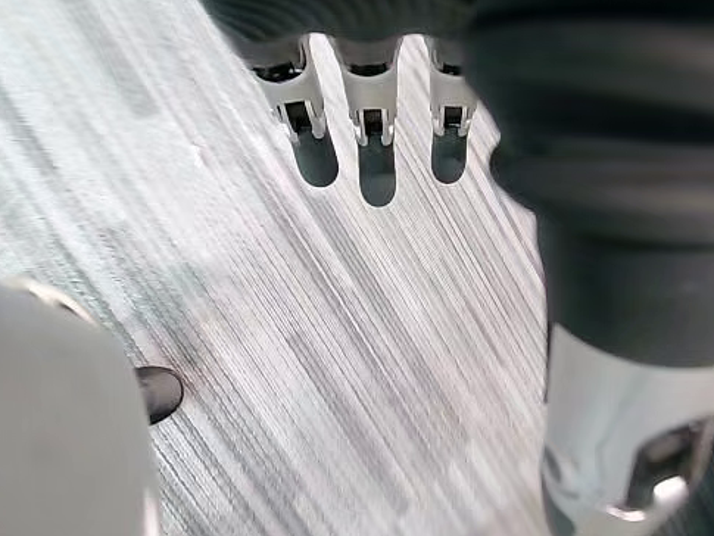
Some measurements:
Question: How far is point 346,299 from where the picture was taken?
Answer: 625 mm

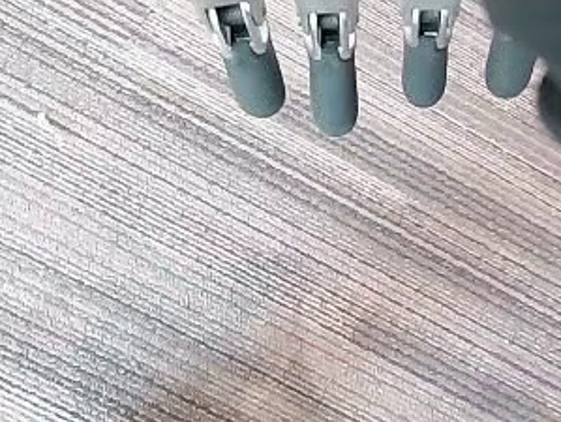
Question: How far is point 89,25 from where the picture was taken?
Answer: 426 mm

